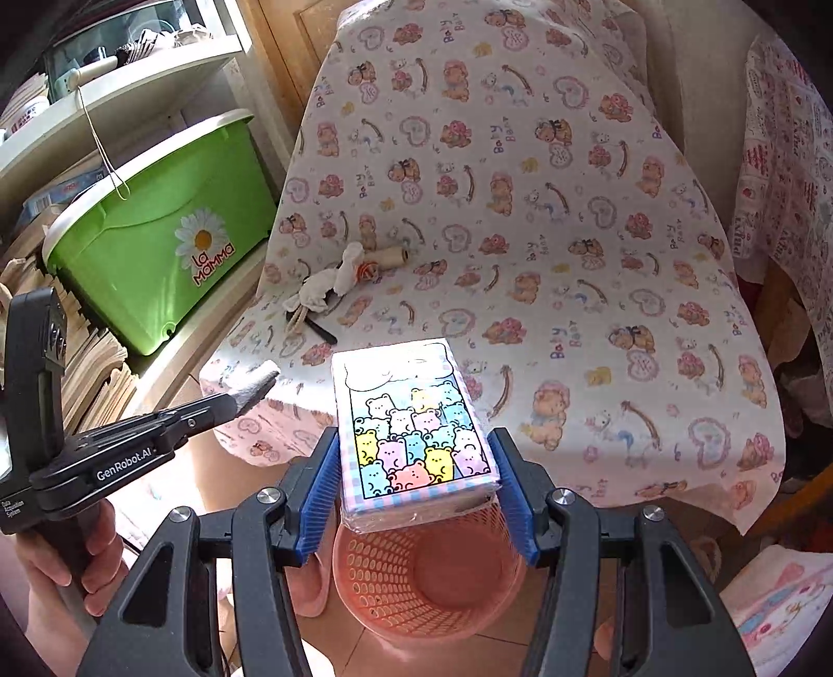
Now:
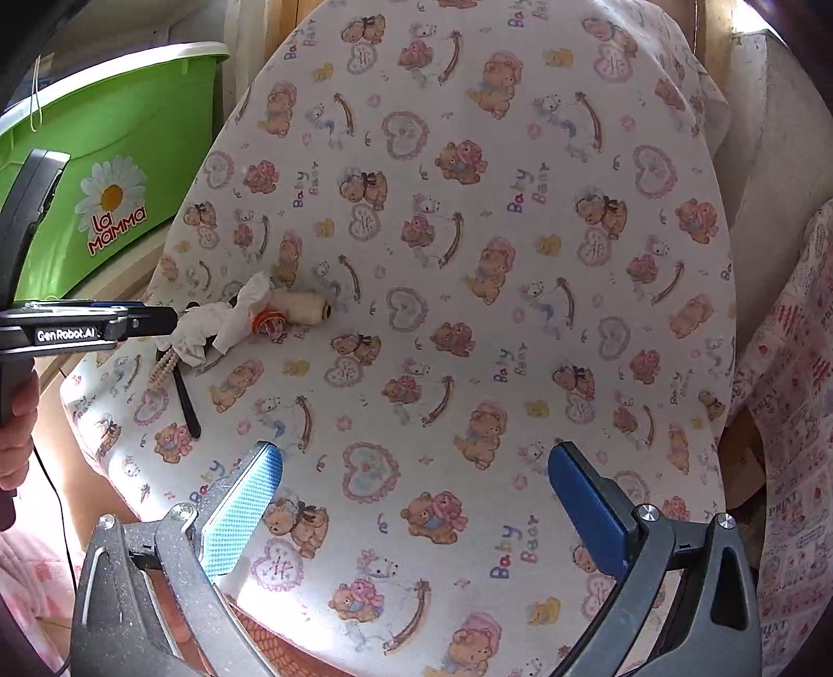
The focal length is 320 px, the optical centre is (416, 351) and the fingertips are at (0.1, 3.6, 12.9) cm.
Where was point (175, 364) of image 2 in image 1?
[305, 315]
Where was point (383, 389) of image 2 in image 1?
[455, 282]
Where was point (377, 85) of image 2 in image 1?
[386, 106]
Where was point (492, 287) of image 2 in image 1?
[506, 204]
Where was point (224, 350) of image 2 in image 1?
[341, 294]
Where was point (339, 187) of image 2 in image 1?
[387, 175]
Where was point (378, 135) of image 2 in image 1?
[400, 136]
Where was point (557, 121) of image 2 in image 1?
[499, 88]
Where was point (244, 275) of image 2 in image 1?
[337, 254]
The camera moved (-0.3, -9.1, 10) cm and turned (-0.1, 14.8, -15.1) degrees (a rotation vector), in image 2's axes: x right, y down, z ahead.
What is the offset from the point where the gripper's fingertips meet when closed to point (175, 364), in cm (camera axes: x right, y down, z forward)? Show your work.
In image 1: (305, 315)
Lens distortion: too large to triangulate
Depth by eye ≈ 19.1 cm
Right of the camera ≈ -18.1 cm
Down from the camera ≈ 1.0 cm
Offset = (right, down, depth) - fingertips = (-18.1, 1.0, 19.1) - (0.1, 3.6, 12.9) = (-18.2, -2.6, 6.2) cm
Between the fingers? no
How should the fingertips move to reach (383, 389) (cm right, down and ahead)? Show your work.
In image 1: (455, 282)
Lens distortion: small
Without the rotation = (455, 282) rotated by (0.1, -14.8, 15.1) degrees = (390, 283)
Disparity in y = 283 - 389 = -106 px
Pixels from centre = 283 - 351 = -68 px
Depth = (focal length · move down - pixels from centre · move ahead) / disparity = (320 · (-9.1) - (-68) · 10) / (-106) = (-2912 - (-680)) / (-106) = -2232 / (-106) = 21.1 cm
Right of the camera = (x - centre x) · depth / focal length = (383 - 416) · 21.1 / 320 = -2.2 cm
Down from the camera = (y - centre y) · depth / focal length = (389 - 351) · 21.1 / 320 = 2.5 cm
Offset = (right, down, depth) - fingertips = (-2.2, 2.5, 21.1) - (0.1, 3.6, 12.9) = (-2.3, -1.1, 8.2) cm
Between the fingers? no
